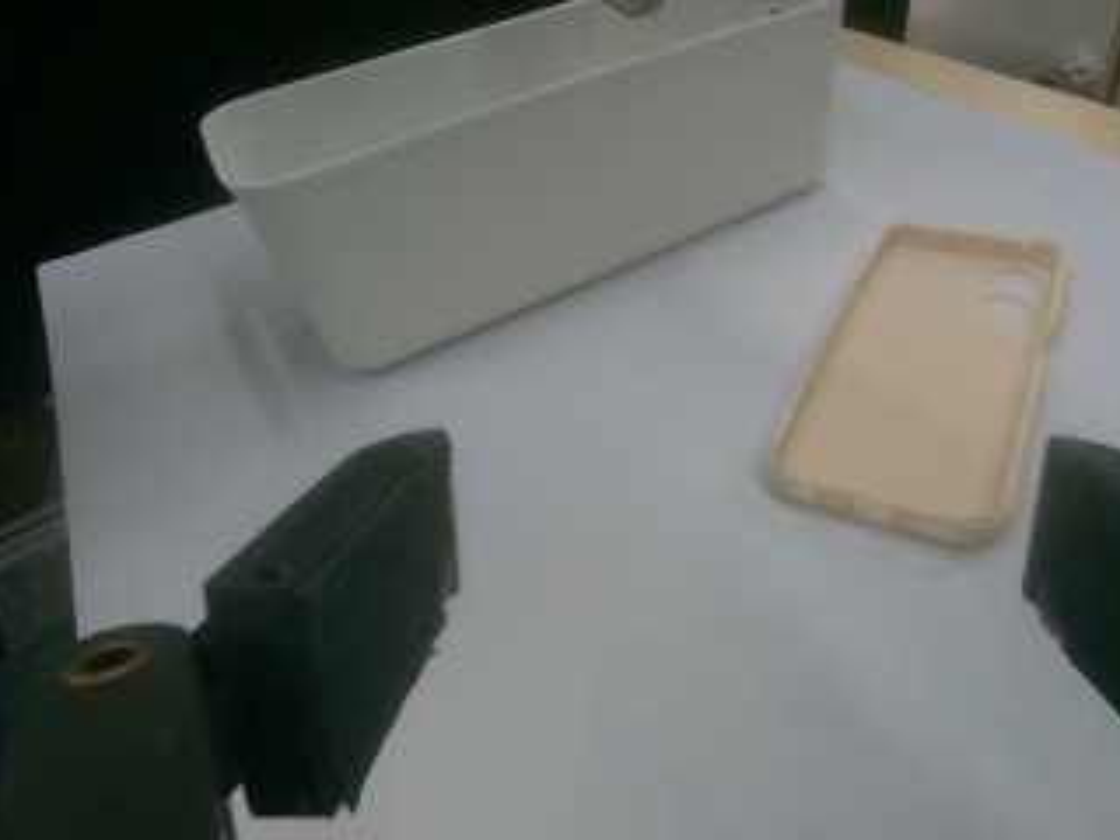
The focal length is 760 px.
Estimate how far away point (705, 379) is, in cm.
30.5
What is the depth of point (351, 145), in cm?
35.1
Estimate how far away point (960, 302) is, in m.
0.32
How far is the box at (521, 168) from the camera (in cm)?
33.4
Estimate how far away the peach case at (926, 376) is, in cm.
28.1
